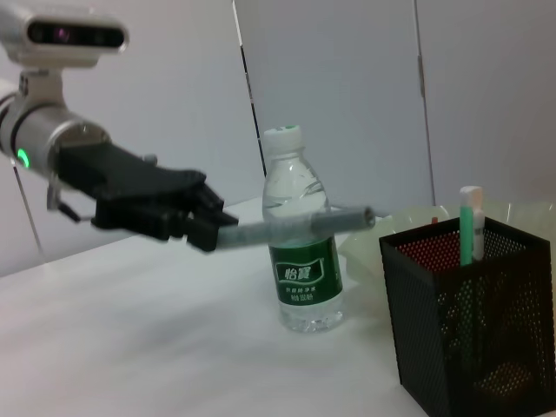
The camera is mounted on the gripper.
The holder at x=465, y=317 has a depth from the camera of 29.5 cm.
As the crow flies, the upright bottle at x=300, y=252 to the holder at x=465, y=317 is 17.4 cm.
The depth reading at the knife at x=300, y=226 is 36.3 cm.
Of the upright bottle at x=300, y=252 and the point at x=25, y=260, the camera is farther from the point at x=25, y=260.
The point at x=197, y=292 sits 60.6 cm from the camera.
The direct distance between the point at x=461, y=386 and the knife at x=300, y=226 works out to 14.1 cm.
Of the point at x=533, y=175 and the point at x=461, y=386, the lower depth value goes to the point at x=461, y=386.
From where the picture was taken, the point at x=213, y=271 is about 66.3 cm away.
